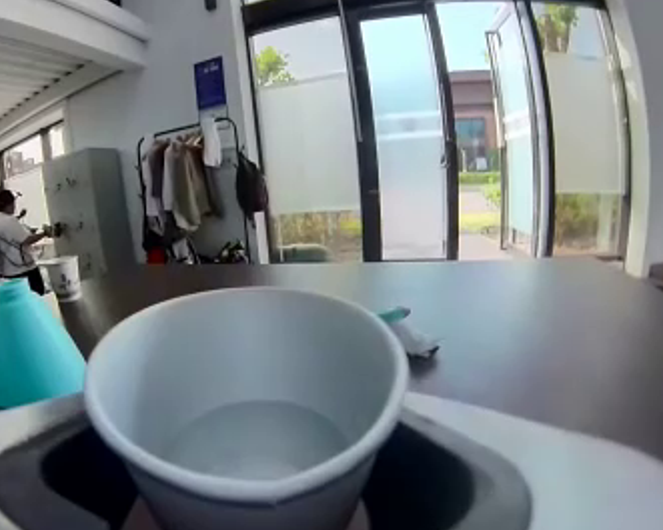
Judge whether the surface at (269, 181) lies more than 130 cm away from the camera. (Y/N)

Y

Give the depth of the container located at (29, 343) relative to the camera.

about 12 cm

Camera distance of the surface at (117, 21)?

about 166 cm

Say the depth of the surface at (31, 307).

about 13 cm

How far is the surface at (401, 107) from me, looking through this camera?

about 236 cm

